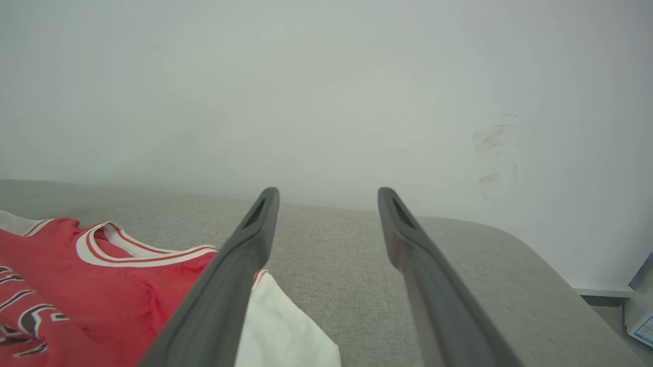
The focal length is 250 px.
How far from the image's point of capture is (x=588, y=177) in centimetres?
53.9

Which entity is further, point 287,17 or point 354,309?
point 287,17

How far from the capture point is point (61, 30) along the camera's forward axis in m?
0.514

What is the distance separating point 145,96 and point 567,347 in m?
0.808

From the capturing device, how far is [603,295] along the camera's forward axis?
0.669 m

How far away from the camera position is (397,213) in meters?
0.091

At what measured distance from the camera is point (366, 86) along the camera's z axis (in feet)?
1.663

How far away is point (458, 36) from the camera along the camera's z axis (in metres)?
0.458

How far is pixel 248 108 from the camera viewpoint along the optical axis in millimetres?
545

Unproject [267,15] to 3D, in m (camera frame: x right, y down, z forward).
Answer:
(-0.115, -0.320, 0.473)

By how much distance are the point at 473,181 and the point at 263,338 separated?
1.787ft

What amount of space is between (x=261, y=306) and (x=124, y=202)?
33.2 cm

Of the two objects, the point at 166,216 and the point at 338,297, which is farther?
the point at 166,216

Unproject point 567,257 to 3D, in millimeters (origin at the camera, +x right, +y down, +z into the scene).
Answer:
(631, 201, 630)

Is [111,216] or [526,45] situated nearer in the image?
[111,216]

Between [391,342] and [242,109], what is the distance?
0.508 m

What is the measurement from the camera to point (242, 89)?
0.530 metres
